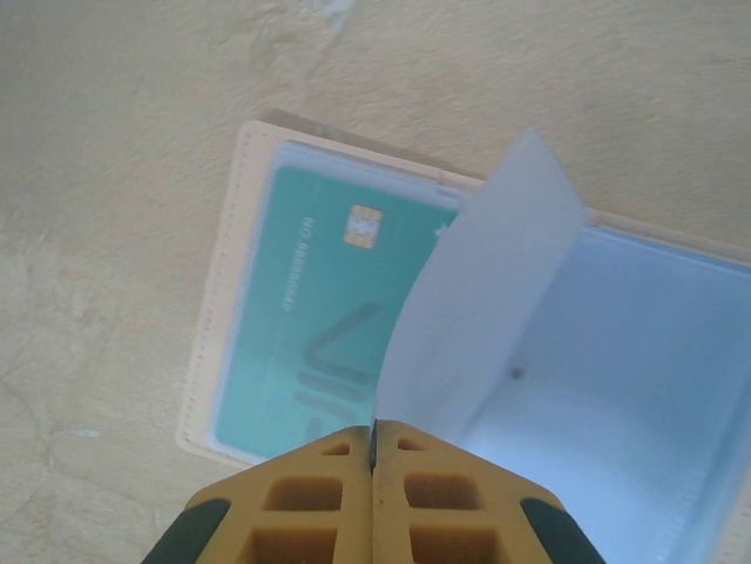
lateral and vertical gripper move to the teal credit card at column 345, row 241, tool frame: 0.9 centimeters to the left, then 2.2 centimeters up
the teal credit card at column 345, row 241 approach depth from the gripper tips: 5.5 centimeters
